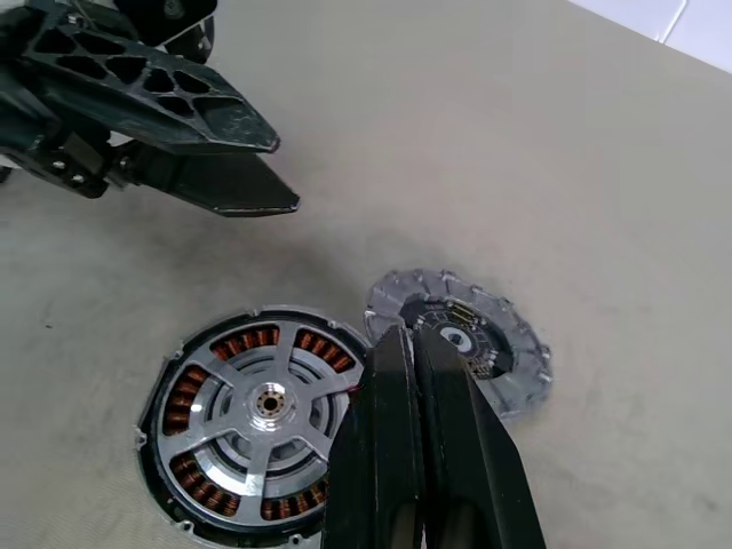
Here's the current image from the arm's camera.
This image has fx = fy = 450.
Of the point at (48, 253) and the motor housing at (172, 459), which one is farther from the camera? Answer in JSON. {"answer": "point at (48, 253)"}
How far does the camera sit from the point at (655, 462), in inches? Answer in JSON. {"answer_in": 7.5}
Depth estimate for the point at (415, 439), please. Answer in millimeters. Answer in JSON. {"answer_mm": 66}
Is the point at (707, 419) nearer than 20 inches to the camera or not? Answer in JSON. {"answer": true}
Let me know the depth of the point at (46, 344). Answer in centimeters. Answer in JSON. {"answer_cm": 18.9}
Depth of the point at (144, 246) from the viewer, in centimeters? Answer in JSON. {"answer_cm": 23.5}
